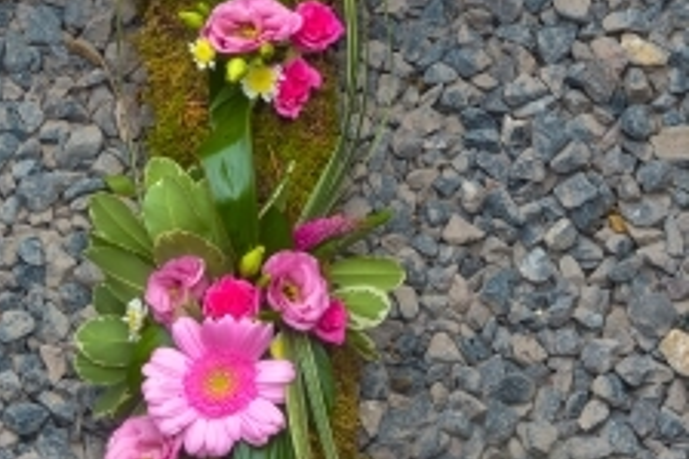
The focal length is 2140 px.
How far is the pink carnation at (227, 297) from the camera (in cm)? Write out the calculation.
Edges: (203, 302), (260, 301)
Real span ≈ 5.5 cm
Span in pixels = sqrt((260 - 203)^2 + (302 - 301)^2) = 57 px
Depth = focal length * real span / span in pixels = 2140 * 5.5 / 57 = 206.5 cm
